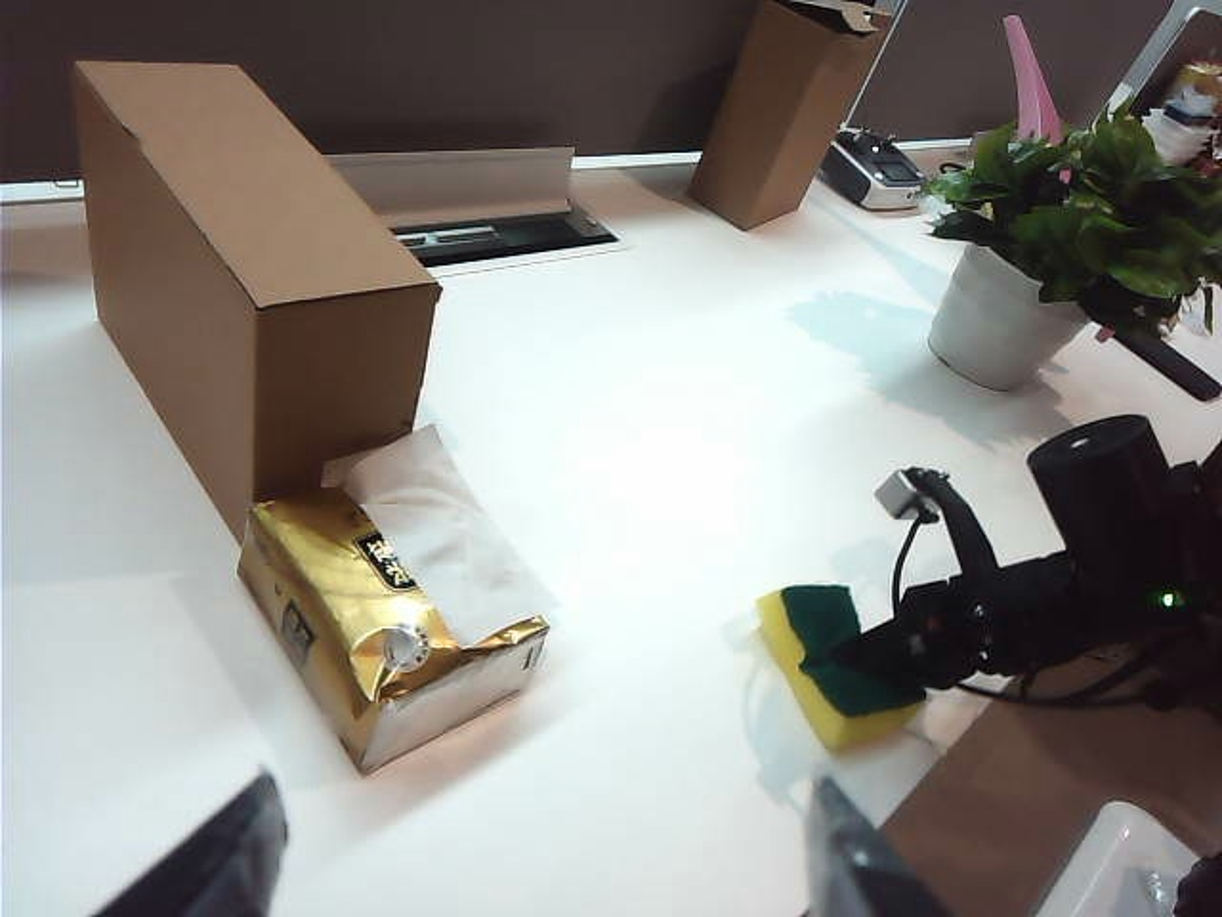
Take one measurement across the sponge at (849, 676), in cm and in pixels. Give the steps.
Actual span ≈ 9.9 cm
Edges: (801, 587), (880, 733)
Span in pixels = √((880 − 801)² + (733 − 587)²) = 166 px
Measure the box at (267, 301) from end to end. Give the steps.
Actual span ≈ 25.2 cm
Edges: (118, 64), (359, 447)
Span in pixels = √((359 − 118)² + (447 − 64)²) = 453 px
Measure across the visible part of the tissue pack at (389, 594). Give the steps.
Actual span ≈ 13.9 cm
Edges: (324, 490), (466, 718)
Span in pixels = √((466 − 324)² + (718 − 490)²) = 269 px
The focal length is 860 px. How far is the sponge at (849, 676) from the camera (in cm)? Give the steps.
Distance from the camera = focal length × actual span ÷ span in pixels = 860 × 9.9 ÷ 166 = 51.3 cm
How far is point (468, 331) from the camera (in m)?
0.716
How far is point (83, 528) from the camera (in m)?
0.464
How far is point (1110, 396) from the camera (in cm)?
106.5
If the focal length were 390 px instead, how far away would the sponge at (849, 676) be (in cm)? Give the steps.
Distance from the camera = focal length × actual span ÷ span in pixels = 390 × 9.9 ÷ 166 = 23.3 cm
